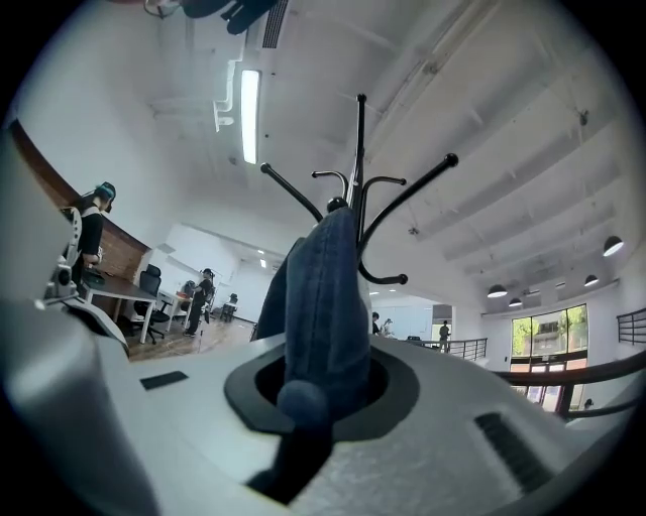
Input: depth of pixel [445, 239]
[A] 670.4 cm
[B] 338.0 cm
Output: B
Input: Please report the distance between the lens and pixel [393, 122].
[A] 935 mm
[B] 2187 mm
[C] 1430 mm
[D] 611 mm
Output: C
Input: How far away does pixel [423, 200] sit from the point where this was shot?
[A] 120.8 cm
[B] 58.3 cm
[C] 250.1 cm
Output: C
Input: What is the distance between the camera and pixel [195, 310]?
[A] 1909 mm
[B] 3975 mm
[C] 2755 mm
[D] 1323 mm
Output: C
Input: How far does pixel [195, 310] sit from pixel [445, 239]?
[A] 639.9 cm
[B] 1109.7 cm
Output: A
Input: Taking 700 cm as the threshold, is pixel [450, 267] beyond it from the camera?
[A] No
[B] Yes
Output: A
